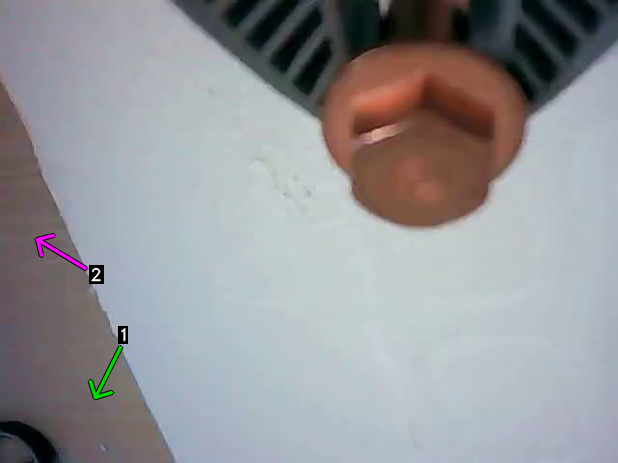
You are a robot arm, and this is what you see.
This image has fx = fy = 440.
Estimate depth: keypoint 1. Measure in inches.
8.2in
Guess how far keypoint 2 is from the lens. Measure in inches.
8.0in
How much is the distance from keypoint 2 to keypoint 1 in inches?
3.1in
